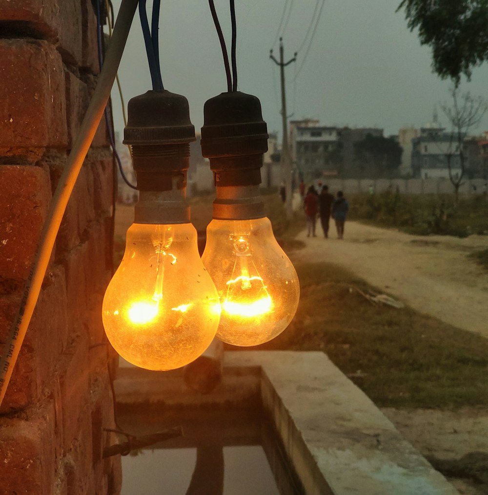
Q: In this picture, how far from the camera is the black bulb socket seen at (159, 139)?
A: 434 mm
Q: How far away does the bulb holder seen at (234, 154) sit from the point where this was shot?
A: 466 mm
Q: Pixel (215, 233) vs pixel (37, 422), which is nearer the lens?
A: pixel (37, 422)
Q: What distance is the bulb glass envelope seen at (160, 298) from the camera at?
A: 447 mm
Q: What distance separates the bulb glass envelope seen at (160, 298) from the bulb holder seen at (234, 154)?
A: 89 mm
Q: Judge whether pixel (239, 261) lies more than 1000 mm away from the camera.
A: no
